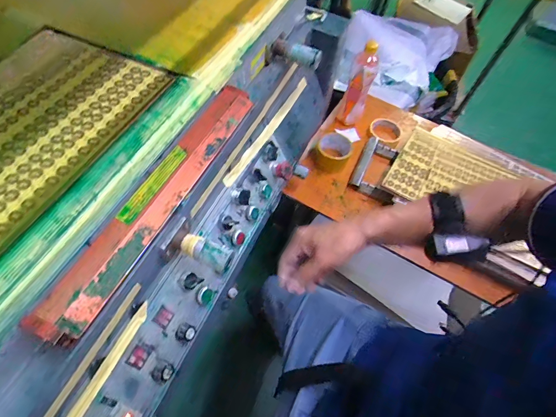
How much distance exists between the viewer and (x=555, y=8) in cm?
134.5

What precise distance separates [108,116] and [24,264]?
0.215 meters

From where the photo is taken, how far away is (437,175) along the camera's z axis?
2.630 feet

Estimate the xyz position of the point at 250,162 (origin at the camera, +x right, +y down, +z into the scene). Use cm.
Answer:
(-5.1, -8.6, 63.9)

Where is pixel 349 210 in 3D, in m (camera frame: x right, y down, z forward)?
(0.173, 0.006, 0.818)

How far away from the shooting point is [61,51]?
1.692 feet

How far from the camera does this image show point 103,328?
41.2 centimetres

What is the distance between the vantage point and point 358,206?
82.2cm

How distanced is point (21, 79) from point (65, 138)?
0.143 metres

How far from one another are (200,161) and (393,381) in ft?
1.280

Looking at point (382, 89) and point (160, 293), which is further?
point (382, 89)

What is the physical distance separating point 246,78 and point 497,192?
419 mm

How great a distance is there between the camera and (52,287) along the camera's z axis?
0.336 meters

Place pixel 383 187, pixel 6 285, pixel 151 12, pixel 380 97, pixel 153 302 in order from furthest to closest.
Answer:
pixel 380 97 → pixel 151 12 → pixel 383 187 → pixel 153 302 → pixel 6 285

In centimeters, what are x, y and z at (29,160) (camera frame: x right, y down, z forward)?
(-29.8, -5.8, 40.9)

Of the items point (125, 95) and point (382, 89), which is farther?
point (382, 89)

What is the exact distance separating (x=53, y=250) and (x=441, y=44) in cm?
130.4

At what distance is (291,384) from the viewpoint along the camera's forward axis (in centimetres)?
53.4

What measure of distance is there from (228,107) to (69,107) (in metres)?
0.214

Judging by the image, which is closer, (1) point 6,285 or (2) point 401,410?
(1) point 6,285

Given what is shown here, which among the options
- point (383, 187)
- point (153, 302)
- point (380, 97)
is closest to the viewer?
point (153, 302)

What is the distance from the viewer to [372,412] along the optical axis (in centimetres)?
45.2

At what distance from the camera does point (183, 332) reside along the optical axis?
20.00 inches
